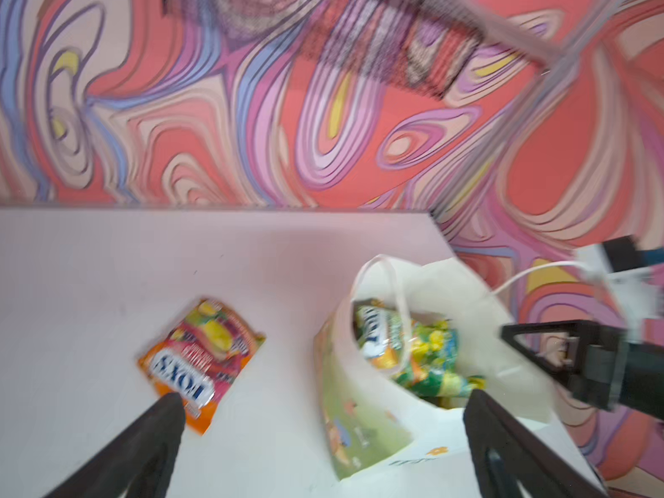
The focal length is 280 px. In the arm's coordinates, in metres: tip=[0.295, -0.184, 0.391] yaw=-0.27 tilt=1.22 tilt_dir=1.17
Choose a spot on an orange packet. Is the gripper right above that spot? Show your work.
Orange packet: at (194, 363)
Going straight down, the gripper lands at: (214, 496)
Error right in the image ≈ -0.062 m
Error up in the image ≈ 0.135 m
Image right, in the arm's axes = (cos(yaw), sin(yaw)) = (cos(-0.27), sin(-0.27)) = (0.964, -0.267)
Image up, in the arm's axes = (-sin(yaw), cos(yaw)) = (0.267, 0.964)
Move = error right * image right + error up * image up = -0.062 * (0.964, -0.267) + 0.135 * (0.267, 0.964) = (-0.024, 0.147) m
New position = tip + move = (0.295, -0.184) + (-0.024, 0.147) = (0.271, -0.037) m
Length of the move = sqrt((-0.024)^2 + 0.147^2) = 0.149 m
Lined up (within 0.02 m)? 0.149 >= 0.02, so no
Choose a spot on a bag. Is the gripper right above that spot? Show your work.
Bag: at (385, 428)
Going straight down, the gripper lands at: (214, 496)
Error right in the image ≈ 0.146 m
Error up in the image ≈ 0.042 m
Image right, in the arm's axes = (cos(yaw), sin(yaw)) = (cos(-0.27), sin(-0.27)) = (0.964, -0.267)
Image up, in the arm's axes = (-sin(yaw), cos(yaw)) = (0.267, 0.964)
Move = error right * image right + error up * image up = 0.146 * (0.964, -0.267) + 0.042 * (0.267, 0.964) = (0.152, 0.002) m
New position = tip + move = (0.295, -0.184) + (0.152, 0.002) = (0.447, -0.182) m
Length of the move = sqrt(0.152^2 + 0.002^2) = 0.152 m
Lined up (within 0.02 m)? 0.152 >= 0.02, so no
